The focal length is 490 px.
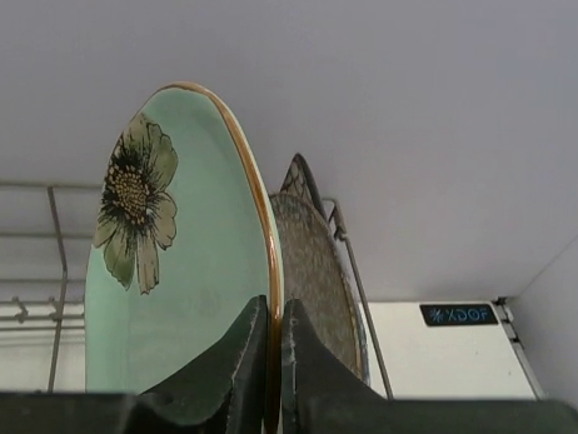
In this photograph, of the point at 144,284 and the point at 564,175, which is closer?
the point at 144,284

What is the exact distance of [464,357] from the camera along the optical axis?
588mm

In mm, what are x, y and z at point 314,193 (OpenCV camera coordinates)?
(19, -17, 372)

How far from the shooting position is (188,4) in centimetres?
32.4

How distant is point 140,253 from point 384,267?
395 mm

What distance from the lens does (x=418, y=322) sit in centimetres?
60.7

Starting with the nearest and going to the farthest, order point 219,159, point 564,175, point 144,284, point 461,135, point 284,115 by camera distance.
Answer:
point 219,159
point 144,284
point 284,115
point 461,135
point 564,175

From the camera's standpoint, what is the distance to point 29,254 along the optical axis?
471mm

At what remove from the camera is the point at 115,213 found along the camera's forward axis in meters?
0.24

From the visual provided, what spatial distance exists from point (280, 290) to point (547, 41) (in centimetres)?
35.4

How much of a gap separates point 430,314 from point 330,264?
0.41 meters

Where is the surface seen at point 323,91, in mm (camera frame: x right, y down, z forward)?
(27, -96, 389)

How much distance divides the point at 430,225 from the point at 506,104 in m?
0.15

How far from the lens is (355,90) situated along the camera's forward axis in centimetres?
39.2

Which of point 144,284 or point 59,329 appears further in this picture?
point 59,329

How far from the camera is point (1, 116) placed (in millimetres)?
360

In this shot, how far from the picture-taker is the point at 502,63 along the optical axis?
39.1 cm

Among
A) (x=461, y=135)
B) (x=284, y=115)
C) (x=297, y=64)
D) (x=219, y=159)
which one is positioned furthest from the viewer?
(x=461, y=135)

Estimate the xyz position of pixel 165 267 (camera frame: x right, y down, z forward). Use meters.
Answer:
(-0.053, 0.022, 0.212)

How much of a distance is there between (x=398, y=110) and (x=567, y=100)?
0.15 meters

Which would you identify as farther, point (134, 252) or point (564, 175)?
point (564, 175)

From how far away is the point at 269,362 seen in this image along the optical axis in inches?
3.64

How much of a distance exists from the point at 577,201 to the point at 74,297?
0.55m
